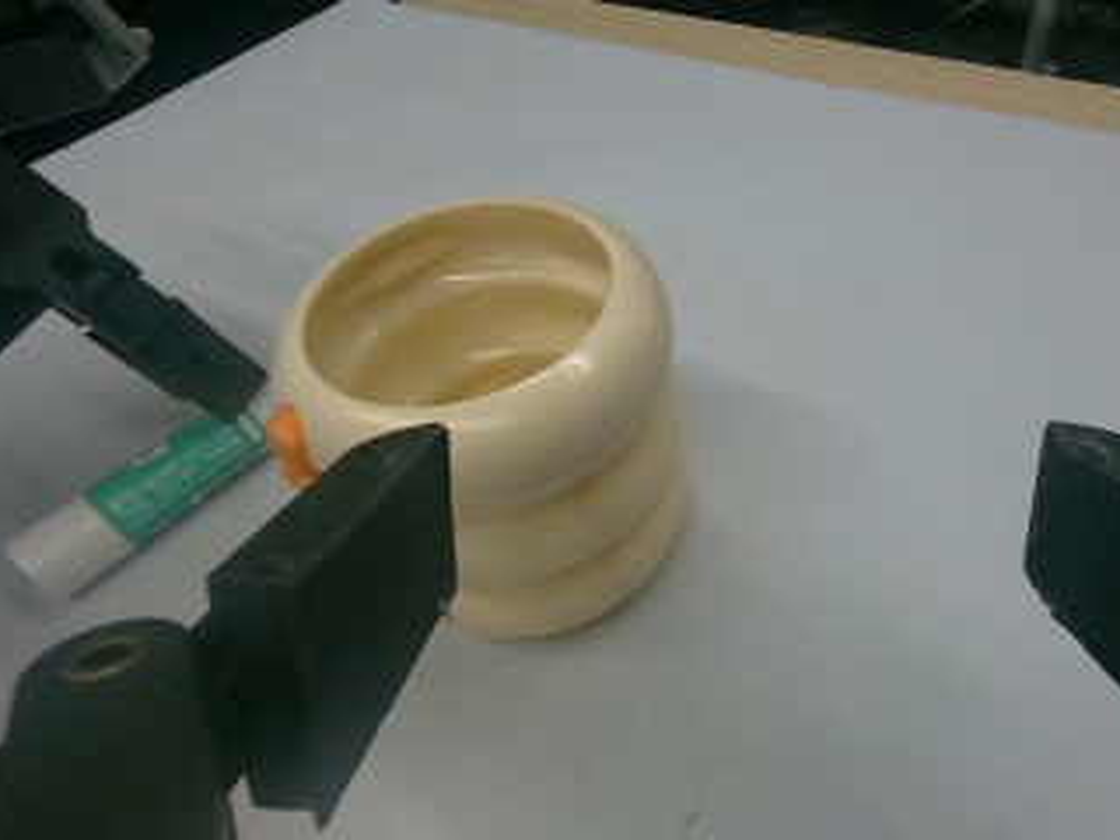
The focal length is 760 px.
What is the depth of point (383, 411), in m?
0.163
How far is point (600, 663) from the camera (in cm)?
22.6
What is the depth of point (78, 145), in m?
0.466
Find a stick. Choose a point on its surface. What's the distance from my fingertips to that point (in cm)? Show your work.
Where the fingertips would meet: at (730, 463), depth: about 11.2 cm
Stick: at (134, 502), depth: about 25.4 cm
Ahead = object depth - fingertip depth = 25.4 - 11.2 = 14.2 cm
Right of the fingertips: about -18.9 cm
Down from the fingertips: about 2.2 cm
Total distance = sqrt(ahead^2 + right^2 + down^2) = sqrt(14.2^2 + (-18.9)^2 + 2.2^2) = 23.7 cm
